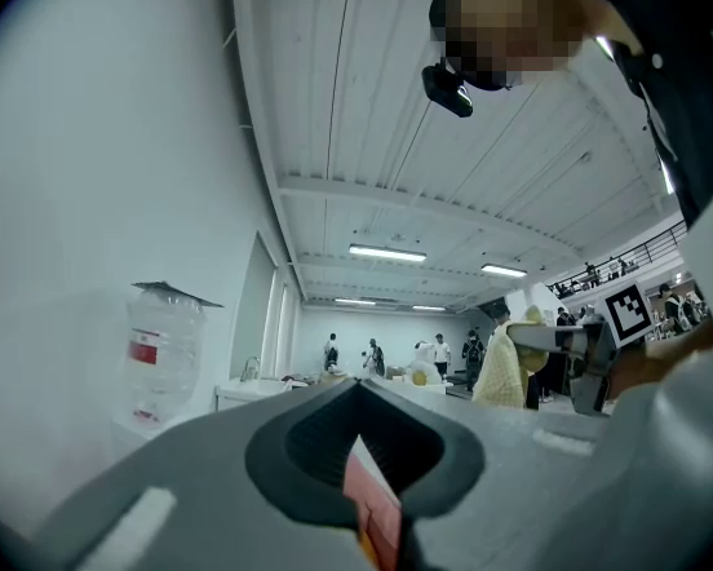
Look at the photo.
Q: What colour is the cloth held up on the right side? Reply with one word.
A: Yellow
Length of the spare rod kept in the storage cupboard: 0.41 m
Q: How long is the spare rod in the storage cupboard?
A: 0.41 m
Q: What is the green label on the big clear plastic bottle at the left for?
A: The label is red, not green.
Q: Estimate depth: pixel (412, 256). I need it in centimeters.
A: Roughly 278 cm from the viewpoint.
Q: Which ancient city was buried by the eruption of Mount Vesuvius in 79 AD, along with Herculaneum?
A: Pompeii
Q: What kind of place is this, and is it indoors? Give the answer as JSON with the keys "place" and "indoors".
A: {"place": "large hall with white walls", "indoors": true}
